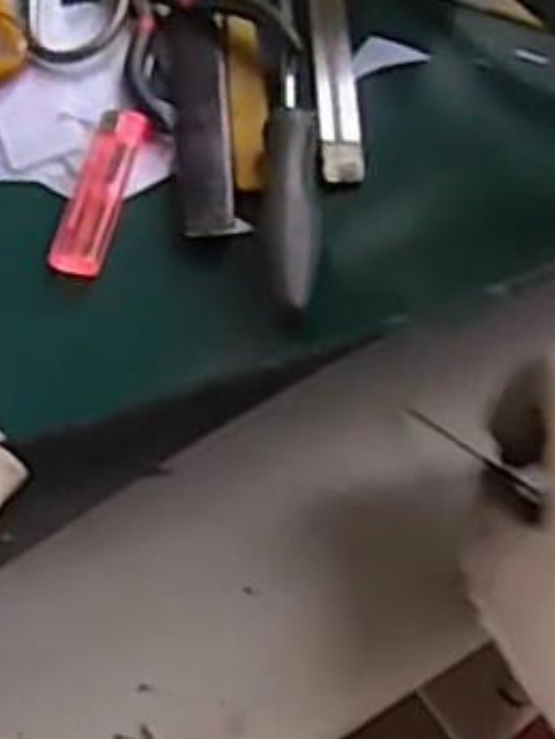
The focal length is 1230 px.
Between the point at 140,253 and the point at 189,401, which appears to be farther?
the point at 140,253

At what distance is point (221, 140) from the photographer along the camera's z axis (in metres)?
0.522

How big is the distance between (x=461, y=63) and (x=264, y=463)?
216 millimetres

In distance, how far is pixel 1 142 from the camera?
20.96 inches

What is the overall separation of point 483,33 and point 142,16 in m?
0.152

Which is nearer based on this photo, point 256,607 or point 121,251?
point 256,607

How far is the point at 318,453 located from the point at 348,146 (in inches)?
5.51

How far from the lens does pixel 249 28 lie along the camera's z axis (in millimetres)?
559

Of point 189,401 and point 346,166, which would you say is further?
point 346,166

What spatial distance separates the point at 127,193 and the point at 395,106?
0.122m

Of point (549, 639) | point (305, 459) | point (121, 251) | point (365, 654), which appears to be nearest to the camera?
point (549, 639)

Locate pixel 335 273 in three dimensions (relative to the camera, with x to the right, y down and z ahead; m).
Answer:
(0.022, -0.037, 0.477)

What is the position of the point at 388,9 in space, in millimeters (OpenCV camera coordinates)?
(51, -163, 573)

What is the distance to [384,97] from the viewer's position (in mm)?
541

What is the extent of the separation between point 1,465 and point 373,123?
0.893 ft

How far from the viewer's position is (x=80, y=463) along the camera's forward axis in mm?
353

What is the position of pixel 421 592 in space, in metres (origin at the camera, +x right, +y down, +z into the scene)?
(0.048, 0.075, 0.408)

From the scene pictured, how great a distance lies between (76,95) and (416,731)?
753 millimetres

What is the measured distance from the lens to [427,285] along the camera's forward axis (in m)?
0.474

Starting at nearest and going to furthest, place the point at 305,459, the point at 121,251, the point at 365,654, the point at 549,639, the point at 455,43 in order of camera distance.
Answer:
the point at 549,639 → the point at 365,654 → the point at 305,459 → the point at 121,251 → the point at 455,43

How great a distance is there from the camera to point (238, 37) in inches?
21.96

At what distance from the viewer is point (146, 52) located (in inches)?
21.92

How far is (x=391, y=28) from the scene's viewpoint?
566 mm
